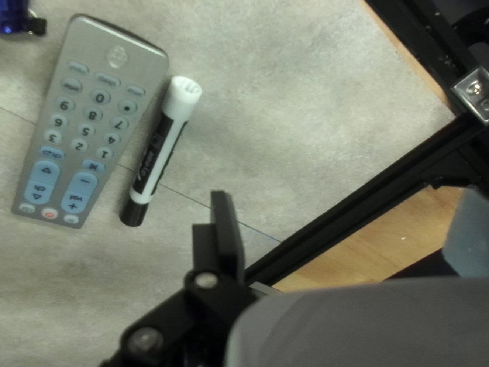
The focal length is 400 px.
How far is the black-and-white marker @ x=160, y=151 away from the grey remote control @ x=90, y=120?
1.9 in.
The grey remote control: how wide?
1.9 in.
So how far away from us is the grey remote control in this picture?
8.4 in.
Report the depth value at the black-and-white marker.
9.6 in.
